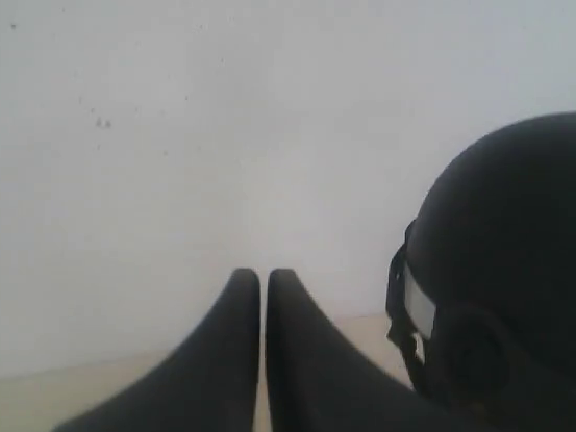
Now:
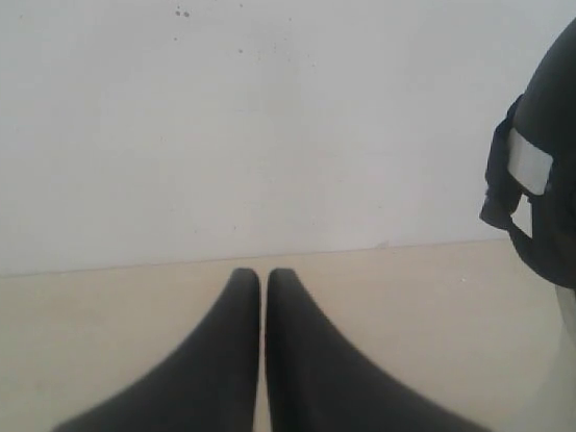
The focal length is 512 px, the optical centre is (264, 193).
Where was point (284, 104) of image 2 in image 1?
[209, 201]
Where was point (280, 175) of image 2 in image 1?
[208, 267]
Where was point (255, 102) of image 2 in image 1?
[180, 200]
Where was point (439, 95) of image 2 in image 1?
[353, 184]
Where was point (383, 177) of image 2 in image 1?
[309, 262]
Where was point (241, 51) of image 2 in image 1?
[163, 155]
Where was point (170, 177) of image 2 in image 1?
[95, 278]
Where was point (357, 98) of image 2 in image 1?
[278, 191]
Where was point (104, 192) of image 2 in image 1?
[25, 298]
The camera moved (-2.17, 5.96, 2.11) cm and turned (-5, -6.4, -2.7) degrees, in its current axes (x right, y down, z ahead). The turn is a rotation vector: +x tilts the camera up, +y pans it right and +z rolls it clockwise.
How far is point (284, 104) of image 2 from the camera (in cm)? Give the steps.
Same point in image 1: (209, 201)
Lens distortion: small
With the camera's turn undone = (209, 201) rotated by (5, 6.4, 2.7) degrees = (267, 155)
Disparity in y = 155 − 104 = 51 px
Pixels from centre = 155 − 193 = -38 px
Depth = (focal length × move down − pixels from centre × move ahead) ÷ disparity = (512 × 5.96 − (-38) × 2.11) ÷ 51 = (3051.52 − (-80.18)) ÷ 51 = 3131.7 ÷ 51 = 61.4 cm
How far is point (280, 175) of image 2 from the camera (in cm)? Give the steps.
Same point in image 1: (208, 267)
Lens distortion: small
With the camera's turn undone = (208, 267) rotated by (5, 6.4, 2.7) degrees = (263, 220)
Disparity in y = 220 − 175 = 45 px
Pixels from centre = 220 − 193 = 27 px
Depth = (focal length × move down − pixels from centre × move ahead) ÷ disparity = (512 × 5.96 − 27 × 2.11) ÷ 45 = (3051.52 − 56.97) ÷ 45 = 2994.55 ÷ 45 = 66.5 cm
